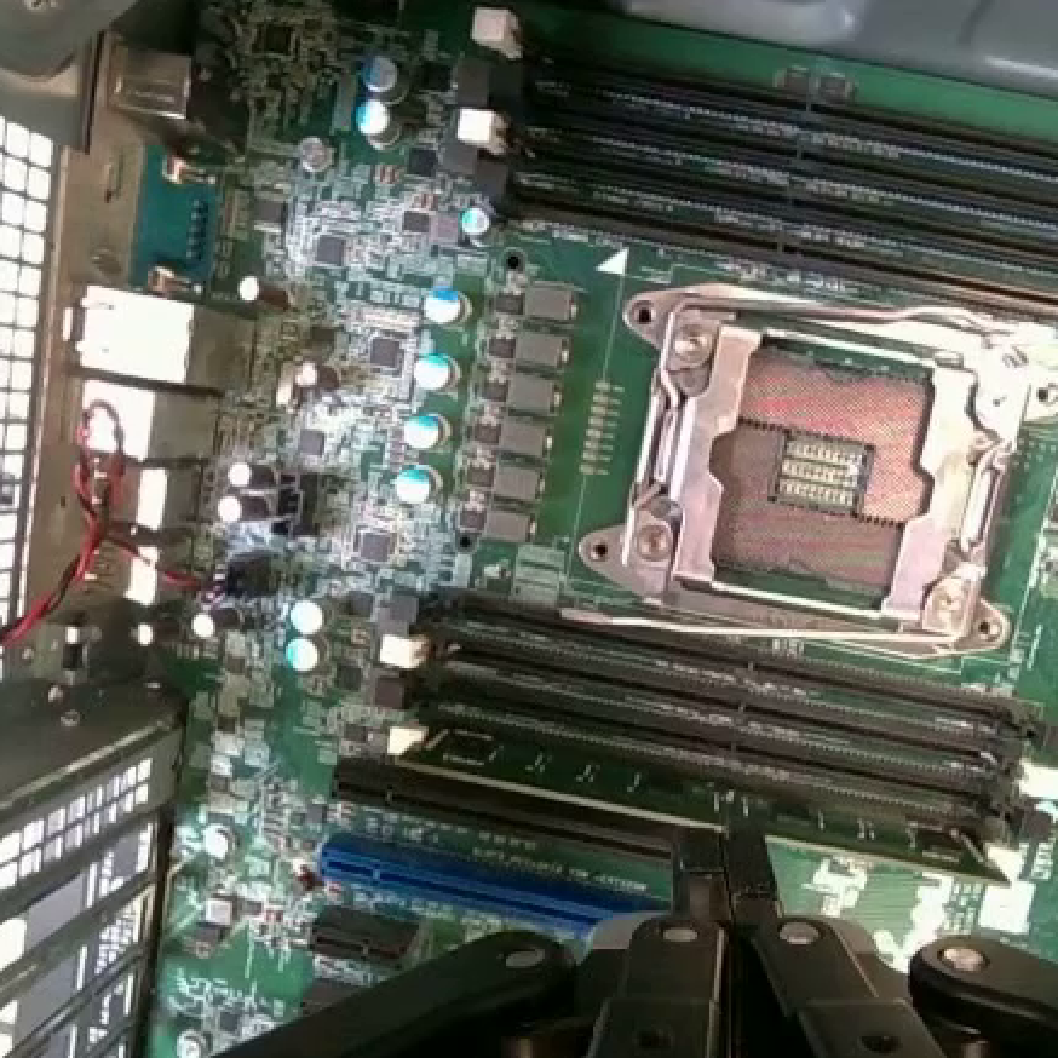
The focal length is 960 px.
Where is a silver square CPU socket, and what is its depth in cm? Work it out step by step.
Pixel: (809, 463)
Edge pixels: (646, 431), (1004, 495)
Size in the image = √((1004 - 646)² + (495 - 431)²) = 364 px
Physical size ≈ 8.2 cm
Depth = focal length · physical size / size in the image = 960 · 8.2 / 364 = 21.6 cm
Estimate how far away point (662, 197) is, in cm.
21.4
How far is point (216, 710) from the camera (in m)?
0.24
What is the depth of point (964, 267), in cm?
21.3
